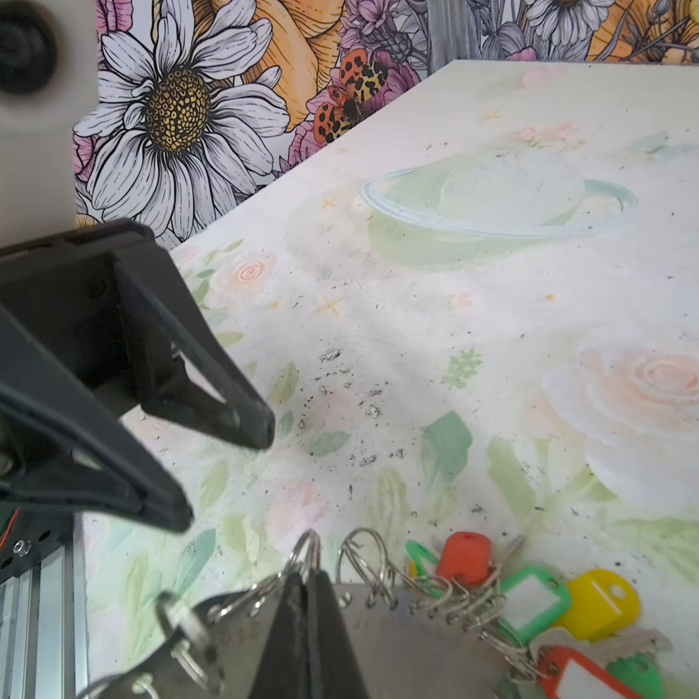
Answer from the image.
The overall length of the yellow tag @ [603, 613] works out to 3.7 cm.
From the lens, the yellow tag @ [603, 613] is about 17.1 cm away.
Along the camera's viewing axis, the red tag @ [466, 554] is 19.8 cm out.
